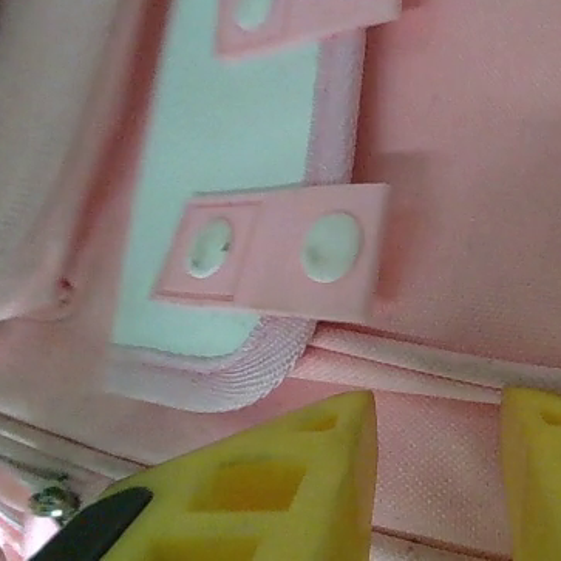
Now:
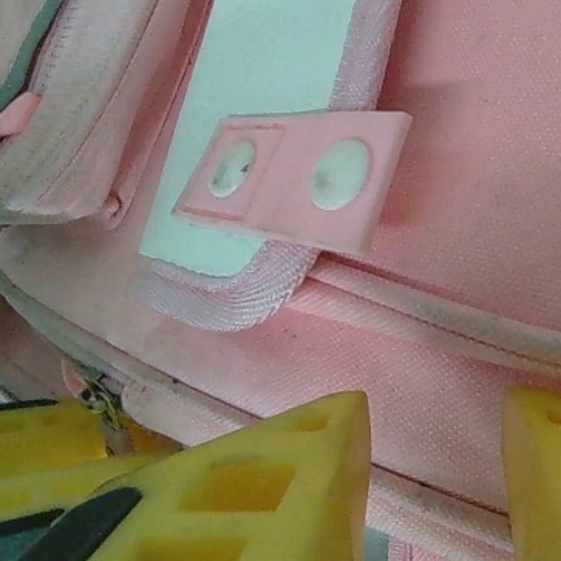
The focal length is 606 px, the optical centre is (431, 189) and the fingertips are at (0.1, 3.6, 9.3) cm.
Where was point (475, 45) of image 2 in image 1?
[434, 115]
